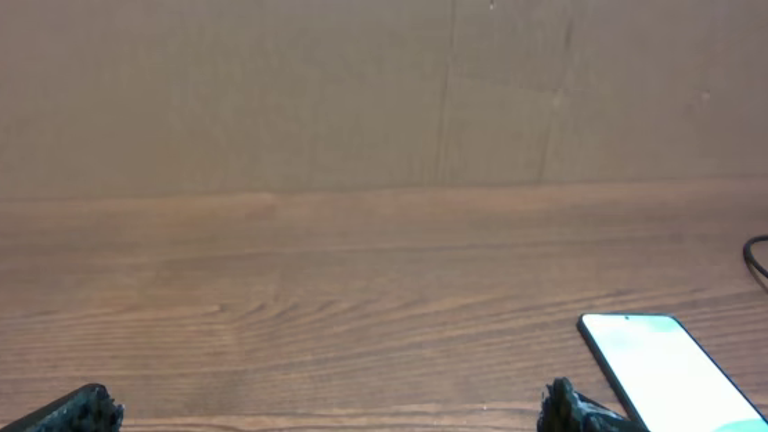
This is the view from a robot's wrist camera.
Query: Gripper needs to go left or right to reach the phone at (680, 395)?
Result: right
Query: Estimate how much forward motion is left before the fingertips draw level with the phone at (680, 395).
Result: 15.1 cm
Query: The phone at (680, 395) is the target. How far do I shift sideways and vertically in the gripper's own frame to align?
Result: right by 22.8 cm, down by 14.2 cm
